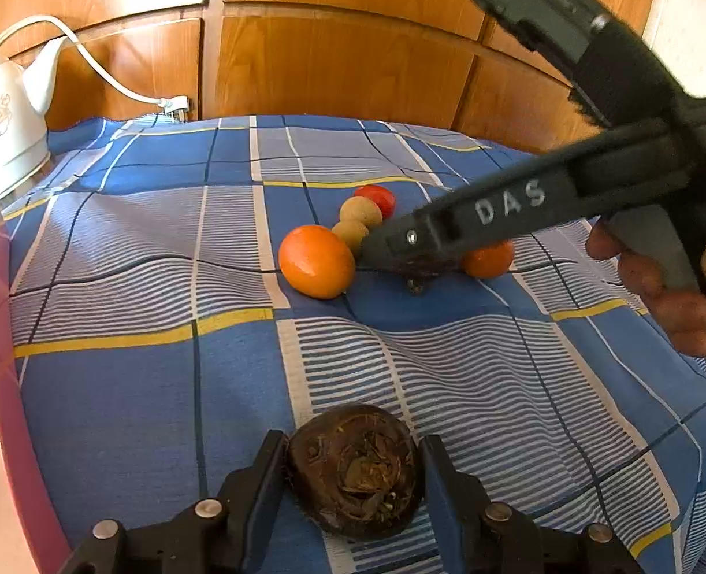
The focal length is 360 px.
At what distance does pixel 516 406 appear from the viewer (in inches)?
5.75

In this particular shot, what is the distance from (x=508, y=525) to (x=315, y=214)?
217 millimetres

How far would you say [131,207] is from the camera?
21.3cm

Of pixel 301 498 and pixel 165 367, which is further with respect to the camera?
pixel 165 367

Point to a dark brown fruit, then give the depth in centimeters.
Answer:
[355,470], 9.1 centimeters

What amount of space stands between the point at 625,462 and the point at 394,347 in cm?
13.9

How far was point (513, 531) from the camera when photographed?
0.06 m

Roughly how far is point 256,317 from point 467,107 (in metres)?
0.53

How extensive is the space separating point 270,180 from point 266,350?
0.583 ft

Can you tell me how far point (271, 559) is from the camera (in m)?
0.08

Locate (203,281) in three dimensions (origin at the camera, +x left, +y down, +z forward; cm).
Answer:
(7.4, -0.5, 16.6)

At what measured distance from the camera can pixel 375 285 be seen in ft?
0.64

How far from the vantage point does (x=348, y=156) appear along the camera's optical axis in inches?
13.00

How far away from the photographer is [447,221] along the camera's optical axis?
0.329 feet

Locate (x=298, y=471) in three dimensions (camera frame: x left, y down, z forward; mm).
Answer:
(17, 54, 94)

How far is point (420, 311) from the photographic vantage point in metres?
0.18

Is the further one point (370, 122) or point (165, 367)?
point (370, 122)

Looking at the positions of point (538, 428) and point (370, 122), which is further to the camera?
point (370, 122)
